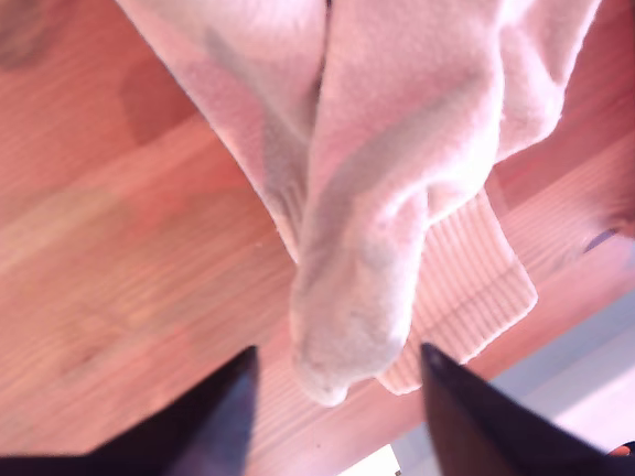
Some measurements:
How far off is the surface at column 127, row 203 from whoever took this picture? Answer in a sentence.
The distance from the camera to the surface at column 127, row 203 is 14 cm.
Of the surface at column 129, row 217 and the surface at column 623, row 242, which lies nearer to the camera? Answer in a sentence.
Looking at the surface at column 129, row 217 and the surface at column 623, row 242, the camera sits closer to the surface at column 129, row 217.
Could you estimate how far the surface at column 170, row 211 is from the camera? Answer in a sentence.
The z-distance from the camera to the surface at column 170, row 211 is 15 cm.
Estimate the camera's range to the surface at column 529, row 273. Answer in a sentence.
The surface at column 529, row 273 has a depth from the camera of 21 cm.
Let me know the depth of the surface at column 128, row 179. Answer in a sentence.
Measured from the camera, the surface at column 128, row 179 is 14 cm away.
